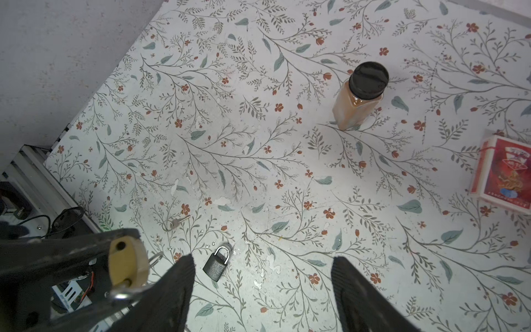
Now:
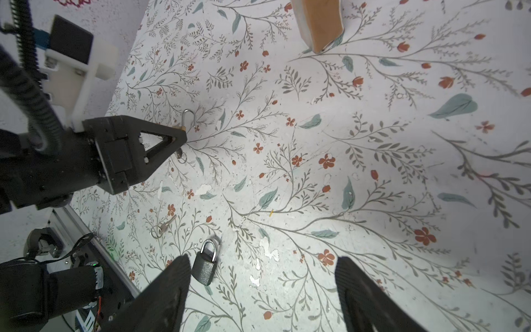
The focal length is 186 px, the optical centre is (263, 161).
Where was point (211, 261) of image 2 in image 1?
[224, 263]
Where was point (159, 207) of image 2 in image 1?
[171, 203]
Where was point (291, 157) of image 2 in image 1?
[303, 201]
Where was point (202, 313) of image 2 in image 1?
[206, 301]
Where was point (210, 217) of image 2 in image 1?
[225, 226]
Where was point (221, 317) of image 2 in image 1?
[223, 306]
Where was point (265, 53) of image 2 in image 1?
[299, 106]
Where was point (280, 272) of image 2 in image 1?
[279, 282]
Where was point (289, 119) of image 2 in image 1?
[308, 171]
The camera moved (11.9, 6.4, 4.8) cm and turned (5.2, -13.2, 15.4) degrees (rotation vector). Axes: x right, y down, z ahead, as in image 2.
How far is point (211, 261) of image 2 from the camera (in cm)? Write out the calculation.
Same point in image 1: (224, 263)
Lens distortion: small, but non-square pixels can throw off triangulation
Depth by eye ≈ 24.4 cm
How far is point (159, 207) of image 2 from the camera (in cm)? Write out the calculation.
Same point in image 1: (171, 203)
Lens distortion: small
Corrected for the turn = (171, 203) rotated by (-5.2, 13.2, -15.4) degrees = (233, 234)
Disparity in x = 233 - 159 = 74 px
Pixels from centre = 233 - 263 = -30 px
Depth = (focal length * move right - pixels from centre * move ahead) / disparity = (186 * 11.9 - (-30) * 4.8) / 74 = (2213.4 - (-144)) / 74 = 2357.4 / 74 = 31.9 cm
